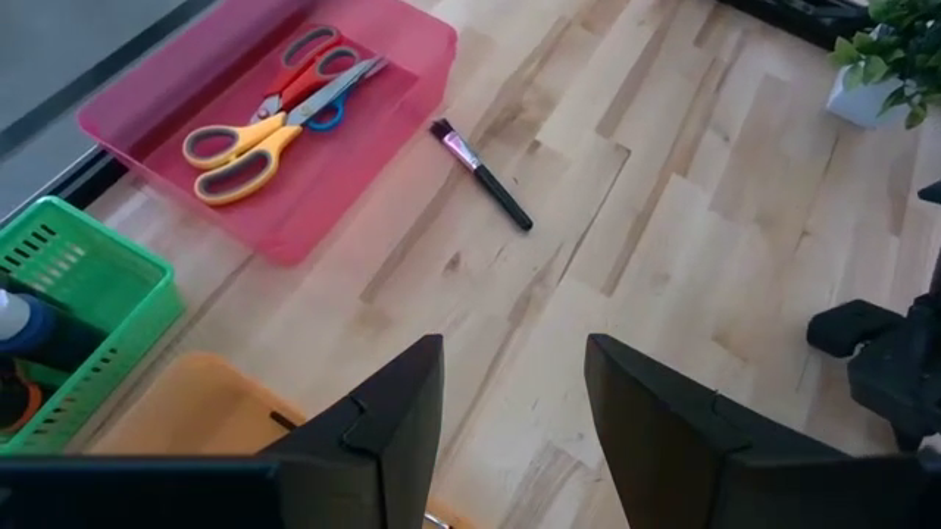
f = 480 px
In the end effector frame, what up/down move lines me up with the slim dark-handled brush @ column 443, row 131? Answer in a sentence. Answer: Go 1.0 inches up.
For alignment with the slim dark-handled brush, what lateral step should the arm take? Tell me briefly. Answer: From here, 1.6 inches to the left.
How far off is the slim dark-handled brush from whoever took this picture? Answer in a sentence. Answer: The camera is 17.5 inches from the slim dark-handled brush.
